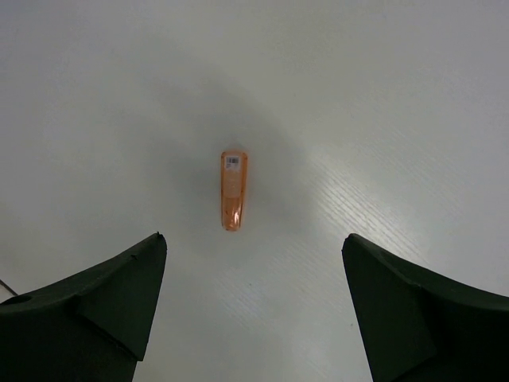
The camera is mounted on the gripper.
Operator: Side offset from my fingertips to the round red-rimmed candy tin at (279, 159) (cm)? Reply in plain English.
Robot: I can't answer that: there isn't a round red-rimmed candy tin in the photo.
